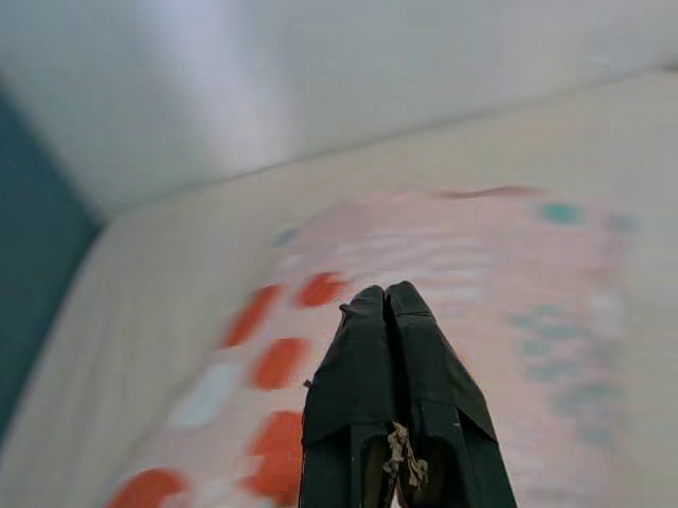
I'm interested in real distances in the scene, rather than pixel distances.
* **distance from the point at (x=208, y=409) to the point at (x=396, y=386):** 0.276m
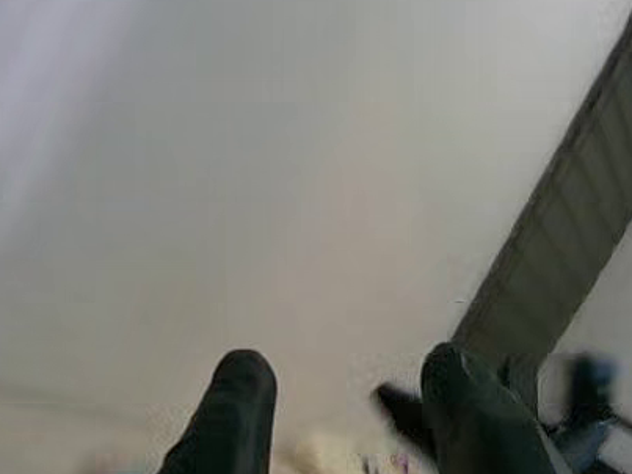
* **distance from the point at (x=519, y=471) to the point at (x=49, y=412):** 1.012m
